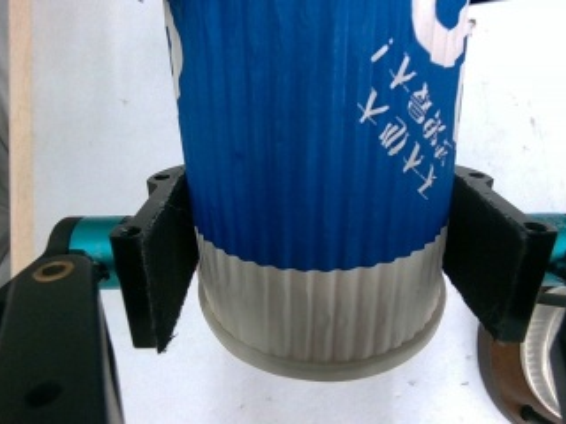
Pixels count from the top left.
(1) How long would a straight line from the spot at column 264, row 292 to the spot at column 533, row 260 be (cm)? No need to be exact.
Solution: 6 centimetres
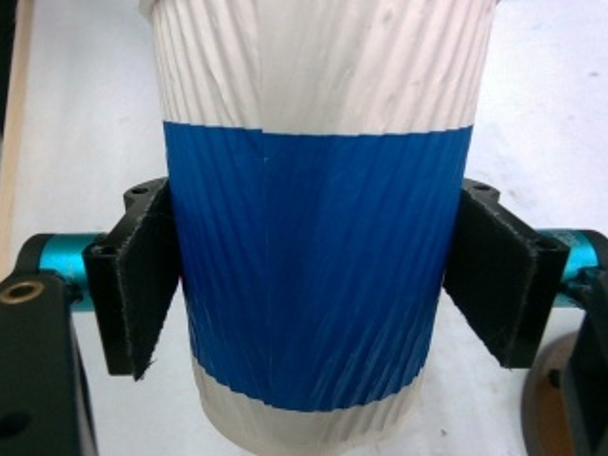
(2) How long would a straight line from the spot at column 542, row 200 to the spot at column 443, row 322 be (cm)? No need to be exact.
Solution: 11 centimetres
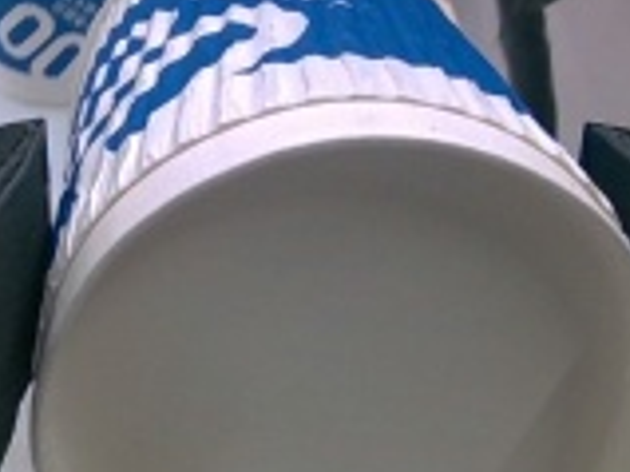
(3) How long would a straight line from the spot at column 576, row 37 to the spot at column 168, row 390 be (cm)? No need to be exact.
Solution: 231 centimetres
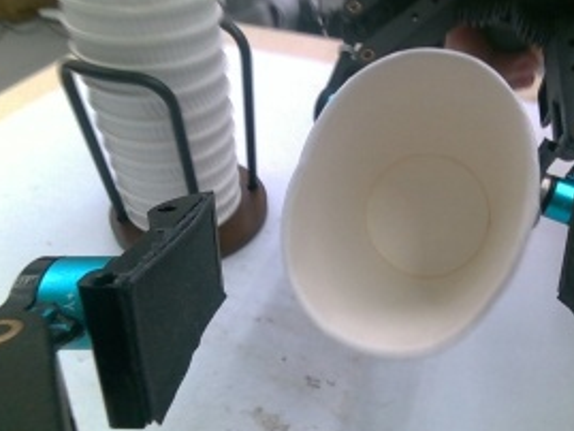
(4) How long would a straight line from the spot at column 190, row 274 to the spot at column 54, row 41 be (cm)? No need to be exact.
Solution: 235 centimetres
